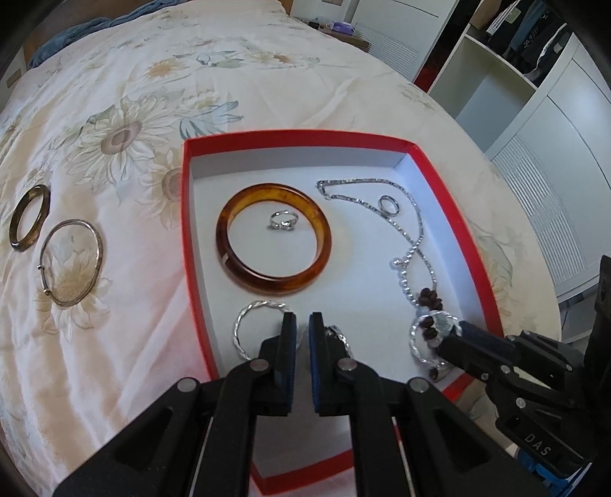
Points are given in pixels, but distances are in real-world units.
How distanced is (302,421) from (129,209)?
0.613 ft

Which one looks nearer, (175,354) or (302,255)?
(175,354)

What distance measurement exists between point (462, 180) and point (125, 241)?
349 mm

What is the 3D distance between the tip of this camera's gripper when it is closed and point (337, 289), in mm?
34

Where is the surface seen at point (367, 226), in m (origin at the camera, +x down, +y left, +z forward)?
(-0.024, -0.051, 0.179)

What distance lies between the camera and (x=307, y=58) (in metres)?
0.32

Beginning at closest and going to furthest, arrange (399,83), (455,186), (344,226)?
(344,226) < (455,186) < (399,83)

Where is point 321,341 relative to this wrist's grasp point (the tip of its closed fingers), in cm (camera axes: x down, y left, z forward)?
(0.0, -0.8, -3.9)

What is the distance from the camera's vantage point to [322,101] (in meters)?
0.23

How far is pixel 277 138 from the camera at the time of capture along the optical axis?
0.15 metres

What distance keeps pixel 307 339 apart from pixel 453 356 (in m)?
0.10

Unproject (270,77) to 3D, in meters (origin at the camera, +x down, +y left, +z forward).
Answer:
(-0.241, 0.043, 0.244)

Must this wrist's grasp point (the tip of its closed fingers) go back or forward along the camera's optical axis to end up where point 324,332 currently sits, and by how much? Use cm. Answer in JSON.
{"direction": "back", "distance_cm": 3.2}

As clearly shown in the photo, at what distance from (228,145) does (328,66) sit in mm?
316

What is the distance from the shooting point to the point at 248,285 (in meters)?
0.13

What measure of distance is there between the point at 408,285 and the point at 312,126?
6.76 inches

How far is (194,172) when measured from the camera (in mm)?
147

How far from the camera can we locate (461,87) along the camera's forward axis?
0.94m

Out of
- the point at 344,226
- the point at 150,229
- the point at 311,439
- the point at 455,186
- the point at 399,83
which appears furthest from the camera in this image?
the point at 399,83

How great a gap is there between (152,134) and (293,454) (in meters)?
0.28

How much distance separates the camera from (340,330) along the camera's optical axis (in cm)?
14.0

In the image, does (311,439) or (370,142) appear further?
(370,142)

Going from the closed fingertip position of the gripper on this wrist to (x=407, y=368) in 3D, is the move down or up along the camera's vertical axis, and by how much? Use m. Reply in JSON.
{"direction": "down", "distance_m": 0.044}

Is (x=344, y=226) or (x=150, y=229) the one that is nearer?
(x=150, y=229)

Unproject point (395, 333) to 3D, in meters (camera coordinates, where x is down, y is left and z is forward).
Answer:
(0.053, -0.065, 0.149)

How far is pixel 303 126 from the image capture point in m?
0.20

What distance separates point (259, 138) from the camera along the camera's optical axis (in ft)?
0.48
